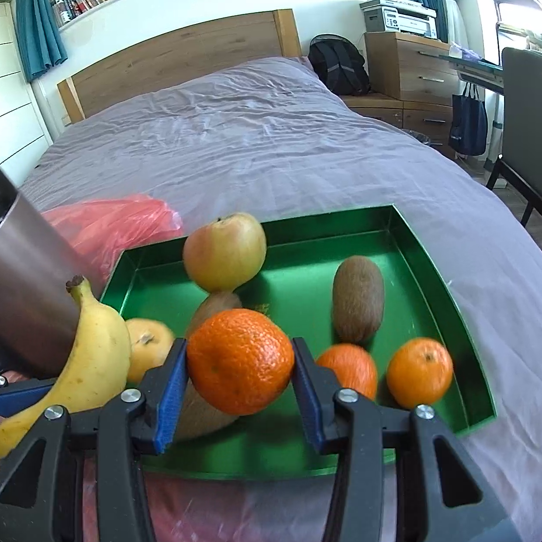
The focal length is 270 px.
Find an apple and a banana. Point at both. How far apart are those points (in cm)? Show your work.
Apple: at (225, 253), depth ≈ 20.5 cm
Banana: at (94, 373), depth ≈ 10.0 cm
Offset in the image plane ≈ 8.0 cm
Depth offset = 20.5 - 10.0 = 10.5 cm
Total distance = √(offset in the image plane² + depth offset²) = √(8.0² + 10.5²) = 13.2 cm
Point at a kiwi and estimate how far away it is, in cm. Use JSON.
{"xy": [359, 284], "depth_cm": 17.6}
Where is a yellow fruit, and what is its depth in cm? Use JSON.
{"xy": [150, 337], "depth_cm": 17.6}
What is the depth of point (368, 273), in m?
0.180
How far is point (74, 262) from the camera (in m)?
0.226
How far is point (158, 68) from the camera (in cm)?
120.8
